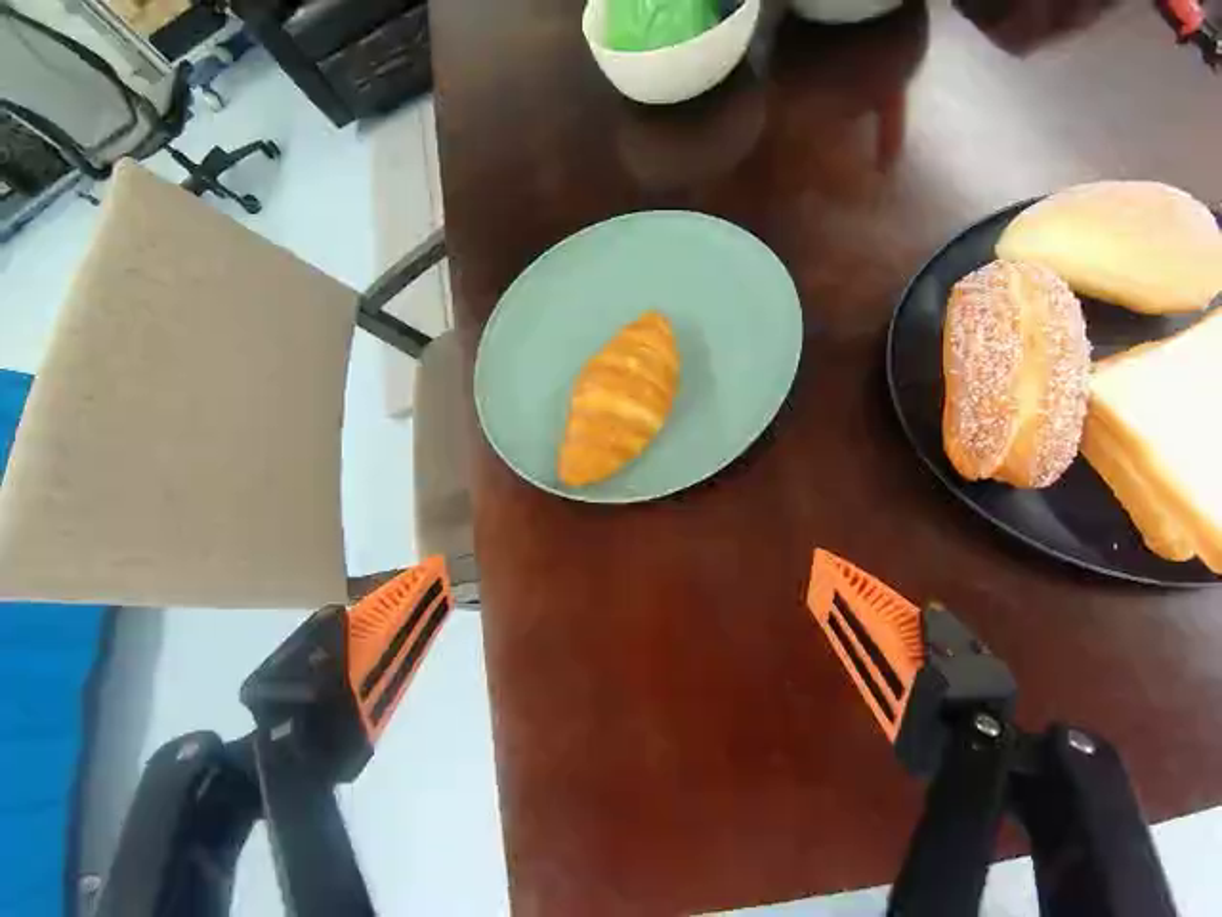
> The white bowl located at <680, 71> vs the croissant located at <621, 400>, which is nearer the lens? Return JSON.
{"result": "croissant"}
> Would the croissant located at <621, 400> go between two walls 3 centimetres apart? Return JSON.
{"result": false}
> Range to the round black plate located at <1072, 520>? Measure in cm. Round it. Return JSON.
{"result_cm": 25}
